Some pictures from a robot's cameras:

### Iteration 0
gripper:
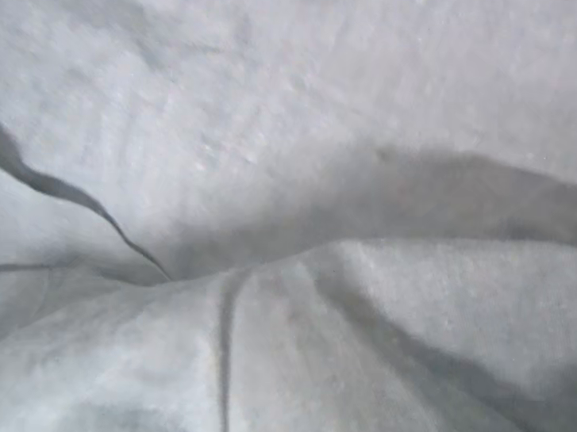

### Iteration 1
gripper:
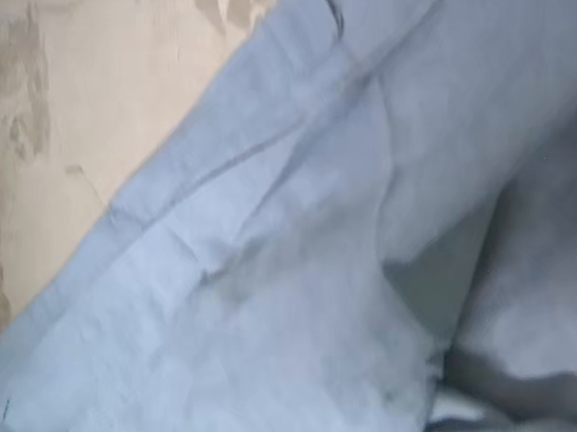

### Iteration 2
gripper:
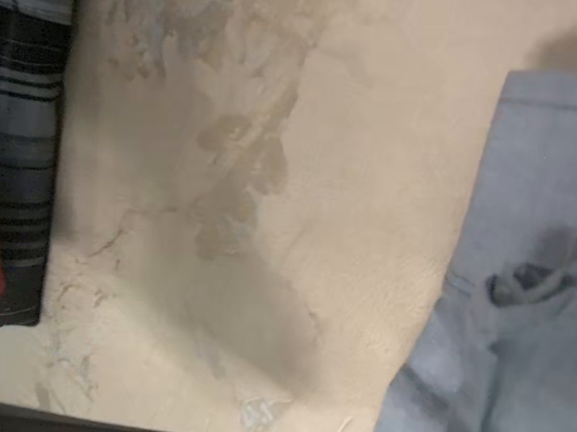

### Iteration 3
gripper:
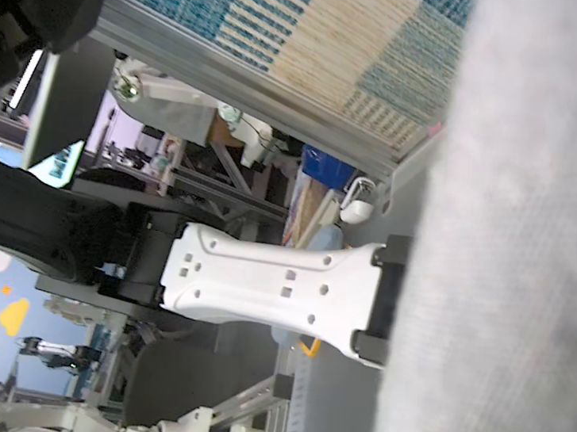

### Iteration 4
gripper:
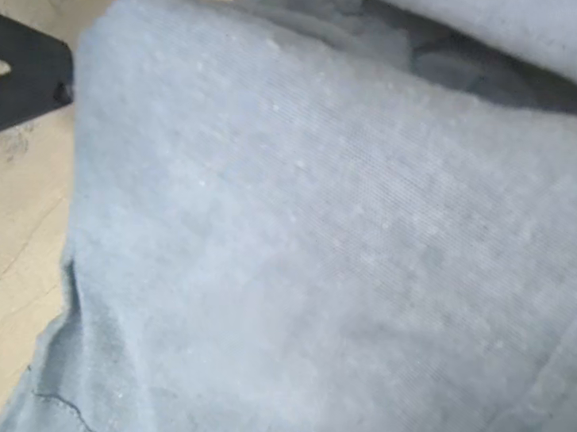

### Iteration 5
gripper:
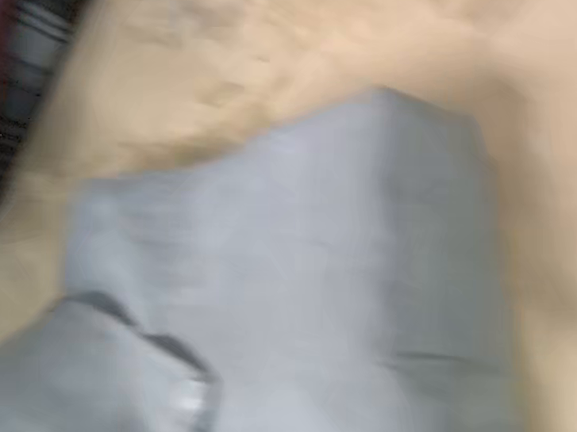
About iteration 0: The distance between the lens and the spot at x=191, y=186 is 166 millimetres.
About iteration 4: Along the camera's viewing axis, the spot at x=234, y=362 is 120 millimetres out.
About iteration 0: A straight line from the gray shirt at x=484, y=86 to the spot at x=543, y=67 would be 13 millimetres long.
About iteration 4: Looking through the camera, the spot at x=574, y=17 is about 112 millimetres away.
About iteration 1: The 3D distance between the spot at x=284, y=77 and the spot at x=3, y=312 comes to 279 millimetres.
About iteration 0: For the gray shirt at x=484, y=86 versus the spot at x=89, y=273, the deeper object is the spot at x=89, y=273.
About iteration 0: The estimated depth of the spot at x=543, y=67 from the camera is 110 millimetres.
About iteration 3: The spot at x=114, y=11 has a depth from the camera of 589 millimetres.
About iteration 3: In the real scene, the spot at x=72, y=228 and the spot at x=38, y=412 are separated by 755 millimetres, point to point.
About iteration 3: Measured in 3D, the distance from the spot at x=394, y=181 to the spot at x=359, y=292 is 383 millimetres.
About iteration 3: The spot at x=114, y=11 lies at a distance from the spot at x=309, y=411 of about 458 millimetres.
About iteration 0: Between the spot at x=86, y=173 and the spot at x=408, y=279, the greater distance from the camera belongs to the spot at x=86, y=173.
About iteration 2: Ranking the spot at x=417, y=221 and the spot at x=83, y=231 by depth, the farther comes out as the spot at x=83, y=231.
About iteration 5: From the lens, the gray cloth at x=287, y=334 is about 174 millimetres away.
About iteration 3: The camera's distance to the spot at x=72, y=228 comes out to 414 millimetres.
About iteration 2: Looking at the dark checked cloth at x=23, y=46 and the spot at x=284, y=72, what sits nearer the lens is the spot at x=284, y=72.
